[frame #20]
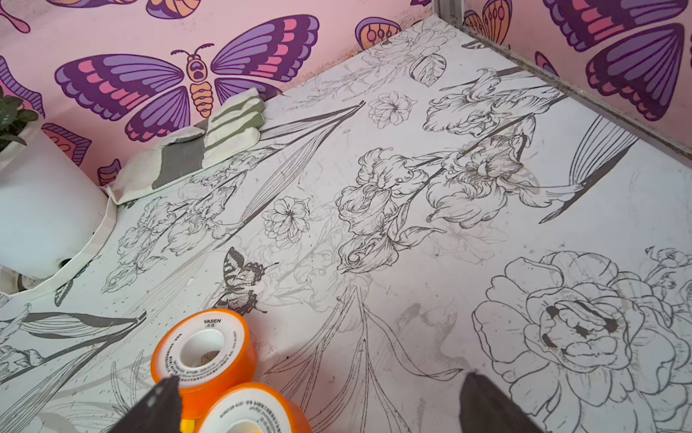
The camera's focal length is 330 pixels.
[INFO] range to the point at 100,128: 492 millimeters
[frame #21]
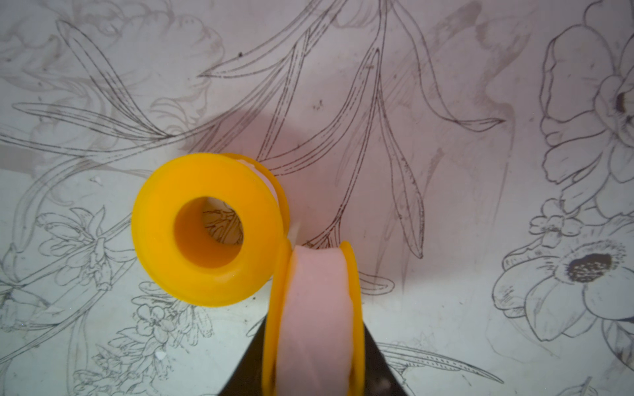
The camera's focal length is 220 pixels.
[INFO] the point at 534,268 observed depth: 115 millimeters
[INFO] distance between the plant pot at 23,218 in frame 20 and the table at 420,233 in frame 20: 424 millimeters
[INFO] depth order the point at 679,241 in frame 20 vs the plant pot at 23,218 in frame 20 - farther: the plant pot at 23,218 in frame 20
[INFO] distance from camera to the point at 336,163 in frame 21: 107 millimeters
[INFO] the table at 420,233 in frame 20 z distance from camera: 290 millimeters
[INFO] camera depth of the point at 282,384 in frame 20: 249 millimeters
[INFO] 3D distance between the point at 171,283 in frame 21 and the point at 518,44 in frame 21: 176 millimeters
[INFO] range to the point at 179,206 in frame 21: 84 millimeters
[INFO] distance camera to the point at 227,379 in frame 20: 227 millimeters
